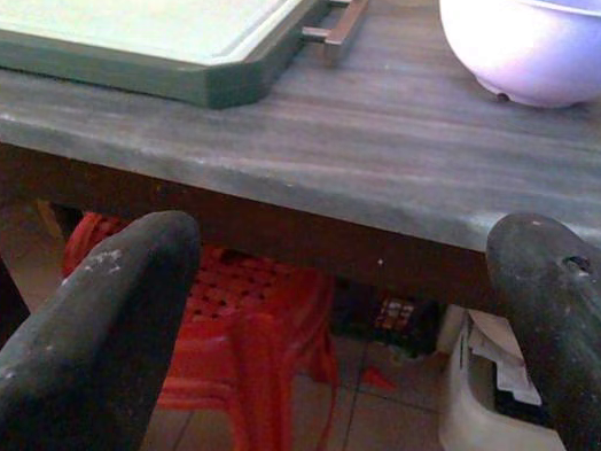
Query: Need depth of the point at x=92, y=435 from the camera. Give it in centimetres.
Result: The point at x=92, y=435 sits about 6.3cm away.
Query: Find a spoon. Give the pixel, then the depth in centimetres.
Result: I can't answer that: there isn't a spoon in the photo.
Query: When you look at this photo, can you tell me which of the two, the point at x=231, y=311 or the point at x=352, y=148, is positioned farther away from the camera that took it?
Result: The point at x=231, y=311 is deeper.
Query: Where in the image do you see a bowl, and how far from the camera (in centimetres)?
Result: x=554, y=23, 21.9cm
